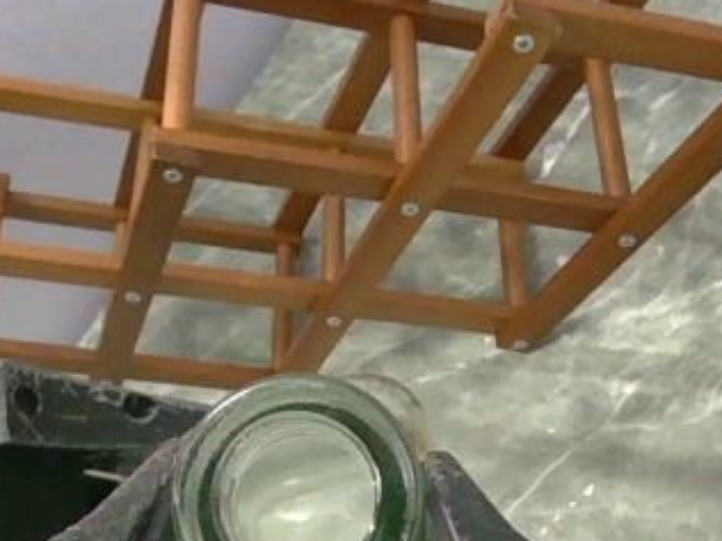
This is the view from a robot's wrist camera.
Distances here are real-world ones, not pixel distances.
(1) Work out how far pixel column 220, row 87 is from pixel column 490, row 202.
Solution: 39.5 cm
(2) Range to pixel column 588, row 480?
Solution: 50.3 cm
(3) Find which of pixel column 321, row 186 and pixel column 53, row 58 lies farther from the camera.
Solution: pixel column 53, row 58
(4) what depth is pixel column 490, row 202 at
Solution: 45.2 cm
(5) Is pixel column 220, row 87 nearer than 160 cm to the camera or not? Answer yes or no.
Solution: yes
